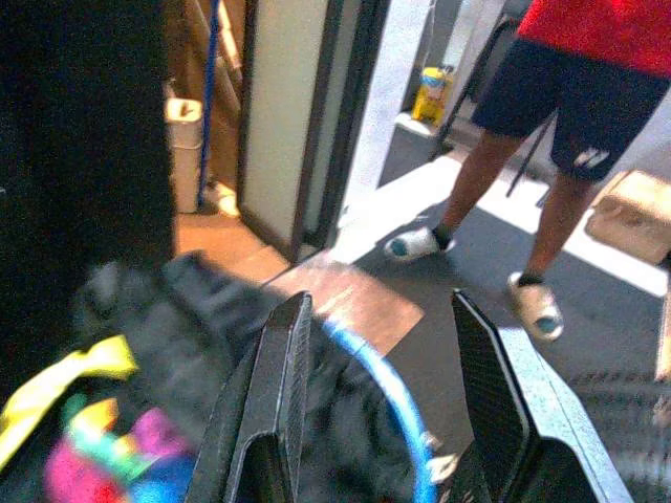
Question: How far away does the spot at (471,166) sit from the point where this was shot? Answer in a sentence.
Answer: From where the picture was taken, the spot at (471,166) is about 1.246 m away.

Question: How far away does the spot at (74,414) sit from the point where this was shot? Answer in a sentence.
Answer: From where the picture was taken, the spot at (74,414) is about 0.271 m away.

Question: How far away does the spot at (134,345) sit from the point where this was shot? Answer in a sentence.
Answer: From where the picture was taken, the spot at (134,345) is about 0.297 m away.

